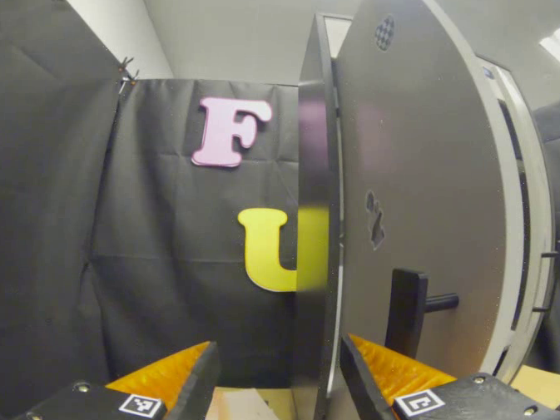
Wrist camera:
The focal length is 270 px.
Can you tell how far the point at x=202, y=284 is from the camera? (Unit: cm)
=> 46.4 centimetres
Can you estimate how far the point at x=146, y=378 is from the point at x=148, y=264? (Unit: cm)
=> 41.7 centimetres
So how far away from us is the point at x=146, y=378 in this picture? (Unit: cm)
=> 7.4 centimetres
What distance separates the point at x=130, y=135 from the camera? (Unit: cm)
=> 48.5 centimetres
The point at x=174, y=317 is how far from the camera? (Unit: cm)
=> 43.2 centimetres
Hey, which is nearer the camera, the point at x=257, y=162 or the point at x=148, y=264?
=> the point at x=148, y=264
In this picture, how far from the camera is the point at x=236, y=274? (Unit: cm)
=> 48.7 centimetres
